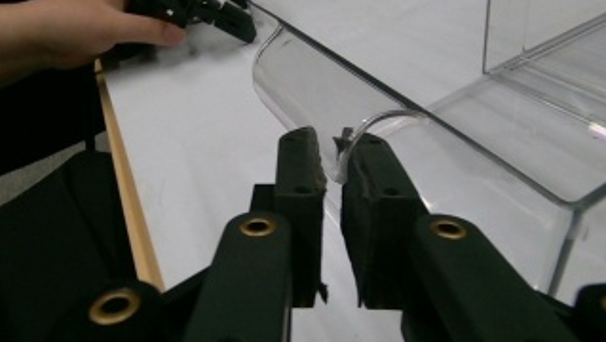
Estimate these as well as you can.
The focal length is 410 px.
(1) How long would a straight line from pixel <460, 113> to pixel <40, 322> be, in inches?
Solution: 11 in
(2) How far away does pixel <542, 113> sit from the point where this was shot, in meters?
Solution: 0.23 m
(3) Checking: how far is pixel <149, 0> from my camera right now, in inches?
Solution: 14 in
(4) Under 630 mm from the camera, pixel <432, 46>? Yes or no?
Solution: yes
